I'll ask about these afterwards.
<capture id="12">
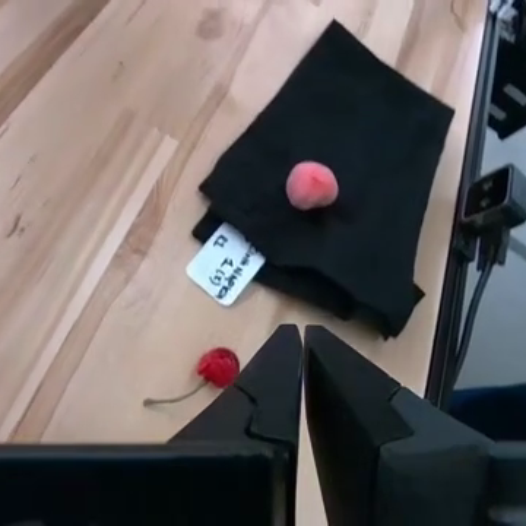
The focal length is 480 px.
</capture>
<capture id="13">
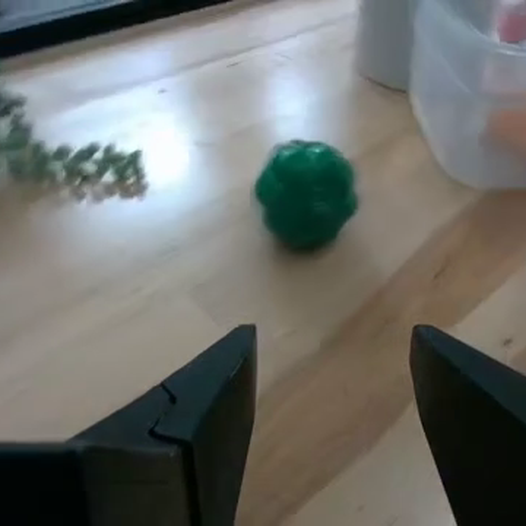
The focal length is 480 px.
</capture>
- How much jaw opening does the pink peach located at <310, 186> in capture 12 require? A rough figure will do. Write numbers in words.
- three centimetres
